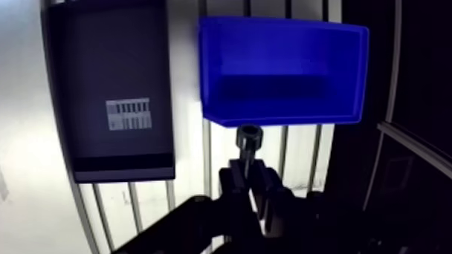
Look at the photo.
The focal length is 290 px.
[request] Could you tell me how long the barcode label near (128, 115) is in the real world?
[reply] 2.0 inches
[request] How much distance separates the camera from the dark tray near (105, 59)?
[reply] 11.6 inches
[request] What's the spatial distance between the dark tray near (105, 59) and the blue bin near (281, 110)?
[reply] 7.8 inches
